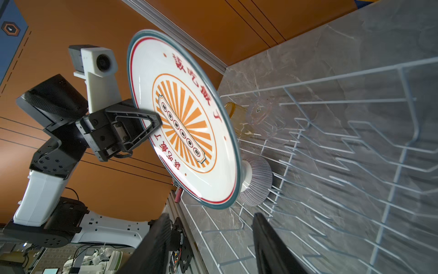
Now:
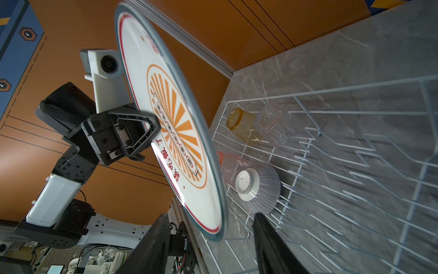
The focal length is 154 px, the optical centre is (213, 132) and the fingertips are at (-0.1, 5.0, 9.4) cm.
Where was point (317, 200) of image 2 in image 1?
[307, 188]
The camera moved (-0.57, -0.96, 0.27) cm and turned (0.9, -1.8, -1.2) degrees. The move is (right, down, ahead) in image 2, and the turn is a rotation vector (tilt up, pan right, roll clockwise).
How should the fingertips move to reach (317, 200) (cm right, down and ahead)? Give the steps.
Match in image 1: (307, 188)
Lens distortion: small
Without the rotation = (307, 188) rotated by (-0.9, 1.8, 1.2) degrees = (313, 194)
Disparity in y = 194 − 200 = -6 px, too small to triangulate
Depth by eye ≈ 26.2 cm
Right of the camera ≈ 17.8 cm
Down from the camera ≈ 10.9 cm
Offset = (right, down, depth) − fingertips = (17.8, 10.9, 26.2) − (-0.1, 5.0, 9.4) = (17.9, 5.9, 16.8) cm
Between the fingers? no
